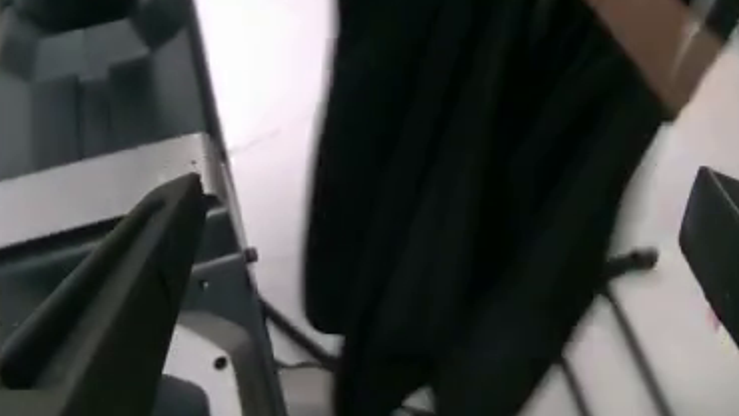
From the viewpoint of this photo, the point at x=124, y=165 is 411 mm away.
The point at x=634, y=349 lies at a distance from the point at x=304, y=399 of about 650 mm.
Out of the point at x=294, y=17 and the point at x=598, y=411, the one further from the camera is the point at x=294, y=17.
The estimated depth of the point at x=16, y=171 from the camera is 412 mm.
Comparing the point at x=304, y=399 and the point at x=646, y=389, the more distant object is the point at x=646, y=389.
The point at x=634, y=349 appears at a camera distance of 1166 mm.
The point at x=598, y=411 lies at a distance from the point at x=294, y=17 of about 1133 mm.
